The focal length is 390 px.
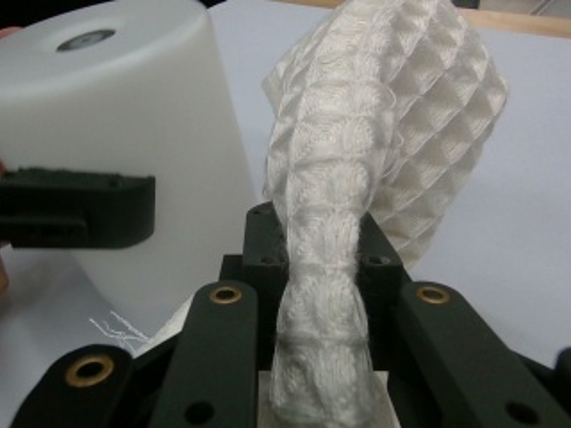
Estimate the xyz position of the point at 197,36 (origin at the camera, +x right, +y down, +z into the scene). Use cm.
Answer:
(-2.8, -5.6, 12.2)

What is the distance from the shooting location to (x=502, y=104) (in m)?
0.12

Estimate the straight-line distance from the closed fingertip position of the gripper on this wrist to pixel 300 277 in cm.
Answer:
3.6

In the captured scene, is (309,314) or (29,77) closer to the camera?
(309,314)

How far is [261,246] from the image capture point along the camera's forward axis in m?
0.09

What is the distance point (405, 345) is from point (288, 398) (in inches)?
0.94

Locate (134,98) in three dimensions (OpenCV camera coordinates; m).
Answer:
(-0.044, -0.034, 0.113)

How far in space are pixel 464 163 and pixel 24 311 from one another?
22.6 centimetres

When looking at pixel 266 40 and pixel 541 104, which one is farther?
pixel 266 40

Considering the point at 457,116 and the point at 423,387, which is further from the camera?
the point at 457,116

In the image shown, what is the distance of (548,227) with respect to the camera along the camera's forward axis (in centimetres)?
19.5

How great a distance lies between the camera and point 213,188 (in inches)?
5.90

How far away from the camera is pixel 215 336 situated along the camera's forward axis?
0.06 metres

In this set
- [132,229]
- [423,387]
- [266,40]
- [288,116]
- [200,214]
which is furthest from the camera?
[266,40]

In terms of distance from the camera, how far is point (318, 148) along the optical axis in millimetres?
83

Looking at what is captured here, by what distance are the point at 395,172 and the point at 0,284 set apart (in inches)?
7.23

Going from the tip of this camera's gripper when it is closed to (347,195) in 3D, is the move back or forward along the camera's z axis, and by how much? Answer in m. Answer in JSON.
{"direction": "back", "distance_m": 0.033}

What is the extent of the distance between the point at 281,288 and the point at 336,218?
18 mm

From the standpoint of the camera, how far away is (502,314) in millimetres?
167

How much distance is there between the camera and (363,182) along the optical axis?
0.08 metres

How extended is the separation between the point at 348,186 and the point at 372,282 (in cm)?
2.0

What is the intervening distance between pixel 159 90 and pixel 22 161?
4.8 centimetres

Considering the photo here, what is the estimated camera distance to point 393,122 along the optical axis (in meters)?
0.09

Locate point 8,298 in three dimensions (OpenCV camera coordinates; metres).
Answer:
(-0.157, 0.048, 0.213)

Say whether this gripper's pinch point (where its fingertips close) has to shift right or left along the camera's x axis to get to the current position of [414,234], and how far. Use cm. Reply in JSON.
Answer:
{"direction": "right", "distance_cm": 3.9}

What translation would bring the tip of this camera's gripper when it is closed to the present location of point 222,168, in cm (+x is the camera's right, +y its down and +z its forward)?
(-3.0, -2.4, 3.7)

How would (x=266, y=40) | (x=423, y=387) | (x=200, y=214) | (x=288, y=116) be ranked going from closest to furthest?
1. (x=423, y=387)
2. (x=288, y=116)
3. (x=200, y=214)
4. (x=266, y=40)
